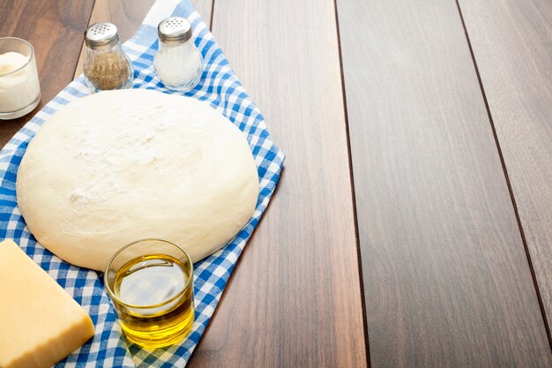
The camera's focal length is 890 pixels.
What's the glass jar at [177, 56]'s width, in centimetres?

5cm

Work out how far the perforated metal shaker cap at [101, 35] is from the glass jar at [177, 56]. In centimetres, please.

8cm

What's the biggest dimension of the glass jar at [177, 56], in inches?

3in

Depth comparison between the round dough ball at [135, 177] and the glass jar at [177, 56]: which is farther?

the glass jar

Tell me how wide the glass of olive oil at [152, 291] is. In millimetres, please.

68mm

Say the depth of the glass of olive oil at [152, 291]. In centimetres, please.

74cm

